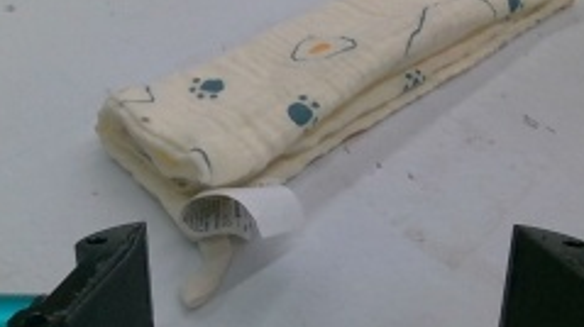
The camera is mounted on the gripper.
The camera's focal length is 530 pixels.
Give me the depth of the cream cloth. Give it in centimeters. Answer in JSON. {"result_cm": 20.0}
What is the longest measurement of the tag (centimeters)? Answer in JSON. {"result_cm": 4.3}
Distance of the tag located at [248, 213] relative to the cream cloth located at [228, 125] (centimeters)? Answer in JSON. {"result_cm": 3.8}
